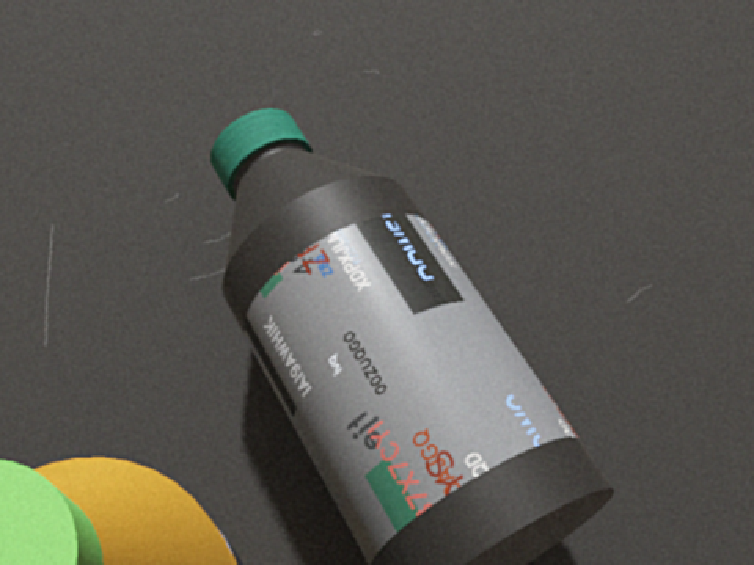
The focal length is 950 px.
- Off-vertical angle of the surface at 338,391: 52 deg
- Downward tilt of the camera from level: 62 deg
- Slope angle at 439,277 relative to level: 37 deg
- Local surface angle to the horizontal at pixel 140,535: 61 deg
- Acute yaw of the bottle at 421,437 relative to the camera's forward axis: 26 deg
